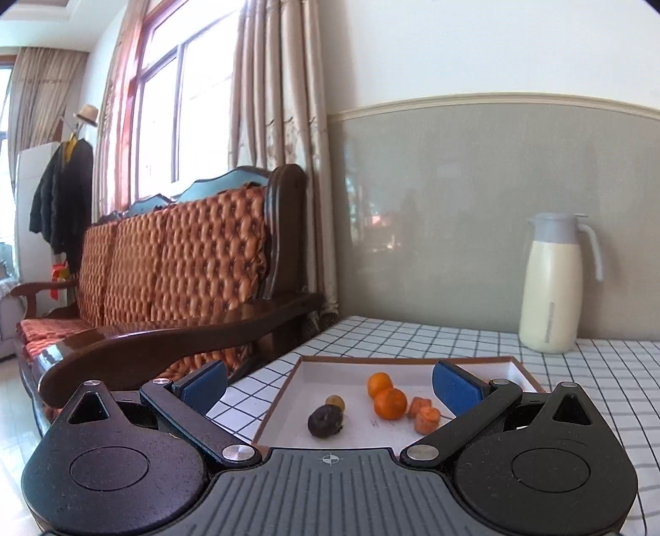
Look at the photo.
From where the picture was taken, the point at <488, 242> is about 66.8 centimetres away.
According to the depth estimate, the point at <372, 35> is 74.9 centimetres from the camera.
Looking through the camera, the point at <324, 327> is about 86.0 centimetres away.
